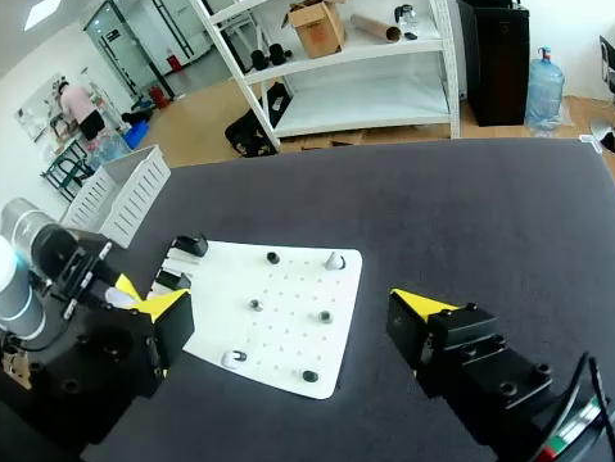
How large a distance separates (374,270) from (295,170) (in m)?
0.210

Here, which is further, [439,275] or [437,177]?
[437,177]

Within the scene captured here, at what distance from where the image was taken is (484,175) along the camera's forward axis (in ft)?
0.937

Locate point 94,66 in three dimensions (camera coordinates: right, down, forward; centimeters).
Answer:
(-311.2, -229.2, 246.2)

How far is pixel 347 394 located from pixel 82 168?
3.135m

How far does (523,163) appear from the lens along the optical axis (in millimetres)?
268

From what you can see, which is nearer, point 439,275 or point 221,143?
point 439,275

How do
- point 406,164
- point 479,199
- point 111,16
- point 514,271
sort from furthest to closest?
1. point 111,16
2. point 406,164
3. point 479,199
4. point 514,271

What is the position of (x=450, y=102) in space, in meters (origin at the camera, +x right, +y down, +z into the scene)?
(0.729, -0.628, 1.121)

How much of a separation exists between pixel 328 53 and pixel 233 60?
0.535 m

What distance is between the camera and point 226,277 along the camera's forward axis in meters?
0.333

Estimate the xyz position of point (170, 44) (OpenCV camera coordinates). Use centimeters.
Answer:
(-203.8, -270.7, 292.4)

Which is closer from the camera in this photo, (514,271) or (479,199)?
(514,271)

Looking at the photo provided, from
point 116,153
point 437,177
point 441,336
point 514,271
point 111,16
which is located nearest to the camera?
point 441,336

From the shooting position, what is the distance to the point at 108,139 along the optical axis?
1.981 meters

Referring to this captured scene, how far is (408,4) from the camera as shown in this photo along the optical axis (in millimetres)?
1055

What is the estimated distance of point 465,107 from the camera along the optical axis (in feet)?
4.546

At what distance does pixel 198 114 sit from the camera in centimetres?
275.5

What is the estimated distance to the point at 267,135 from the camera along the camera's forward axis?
163.9 cm

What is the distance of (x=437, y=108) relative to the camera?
1253mm

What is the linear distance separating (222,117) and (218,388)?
8.638 feet

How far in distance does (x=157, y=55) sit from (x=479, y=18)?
4.290 meters

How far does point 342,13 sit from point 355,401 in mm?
1735
